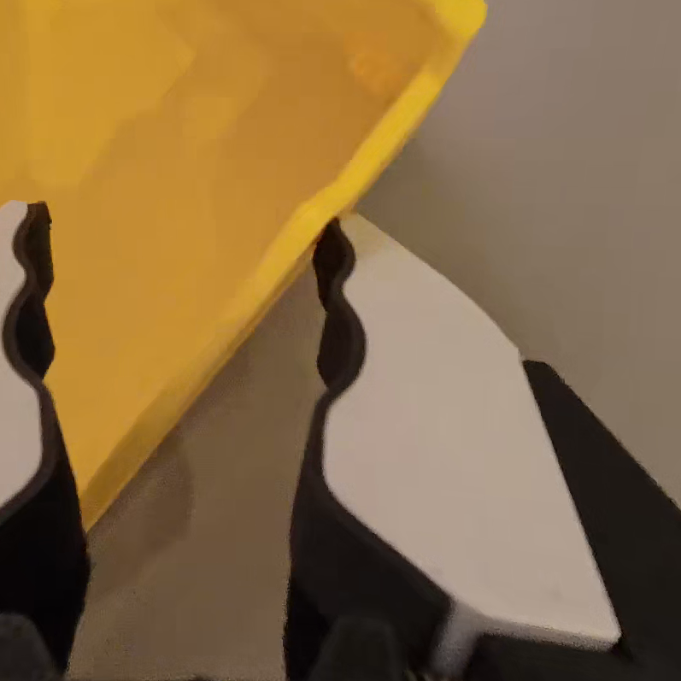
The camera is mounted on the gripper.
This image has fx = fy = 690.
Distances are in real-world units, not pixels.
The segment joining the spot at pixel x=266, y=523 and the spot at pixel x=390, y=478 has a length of 0.161 meters.
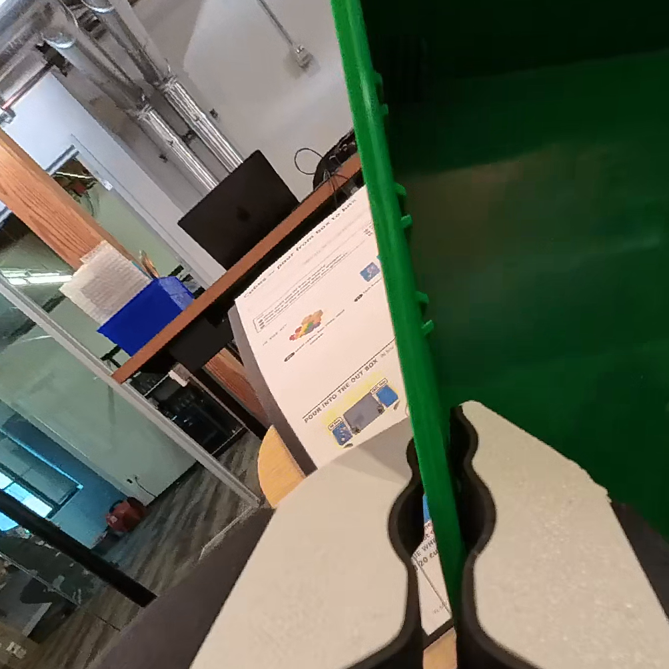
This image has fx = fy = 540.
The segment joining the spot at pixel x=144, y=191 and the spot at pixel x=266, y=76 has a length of 1.309 meters.
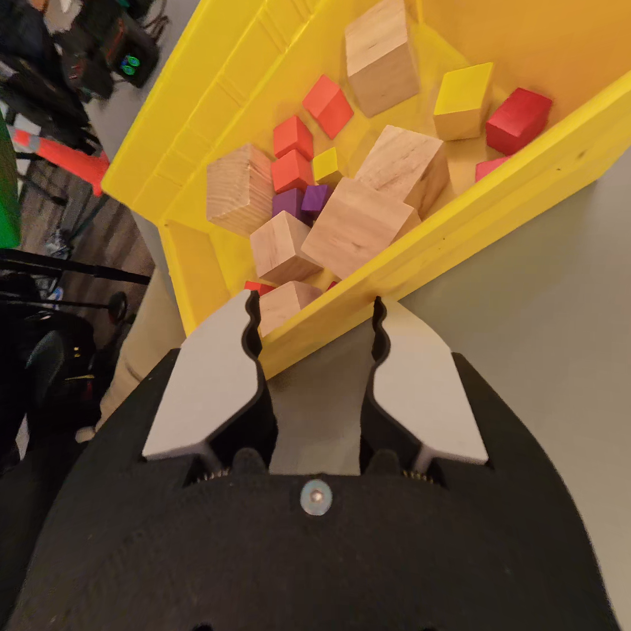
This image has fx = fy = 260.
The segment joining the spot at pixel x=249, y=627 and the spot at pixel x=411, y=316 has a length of 0.095 meters.
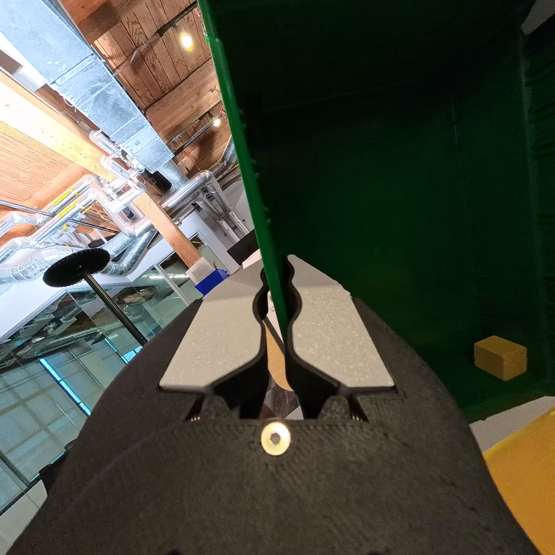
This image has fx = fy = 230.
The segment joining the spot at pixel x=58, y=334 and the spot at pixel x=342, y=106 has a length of 6.366 meters.
